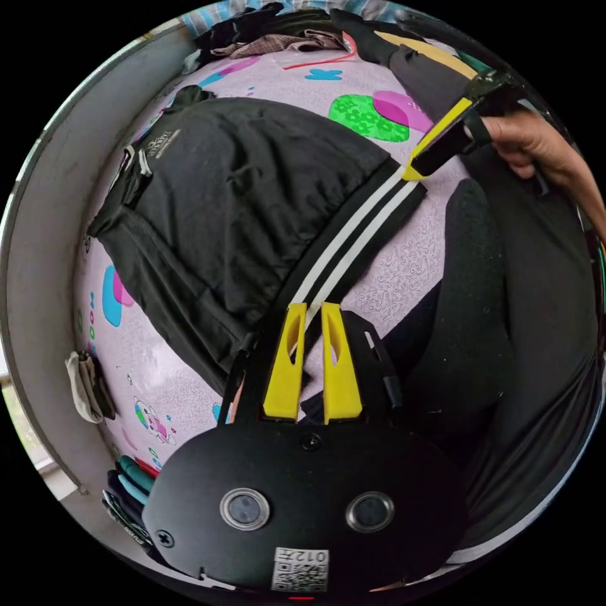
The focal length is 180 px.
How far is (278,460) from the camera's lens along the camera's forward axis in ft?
0.14

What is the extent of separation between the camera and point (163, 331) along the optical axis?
24.3 centimetres

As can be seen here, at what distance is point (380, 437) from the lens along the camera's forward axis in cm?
4.6

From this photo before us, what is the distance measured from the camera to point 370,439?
46 mm

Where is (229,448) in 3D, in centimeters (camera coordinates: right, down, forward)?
(-2.4, 4.5, 4.3)

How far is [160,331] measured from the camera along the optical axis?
245mm

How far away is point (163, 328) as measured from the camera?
242 millimetres

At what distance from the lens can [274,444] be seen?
4.5 cm

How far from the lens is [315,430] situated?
0.05 meters

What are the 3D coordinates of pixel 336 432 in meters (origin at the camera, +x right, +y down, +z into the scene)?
(0.011, 0.041, 0.049)

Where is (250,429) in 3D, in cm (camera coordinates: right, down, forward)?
(-1.8, 4.0, 4.9)

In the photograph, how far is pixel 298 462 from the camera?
0.04 metres
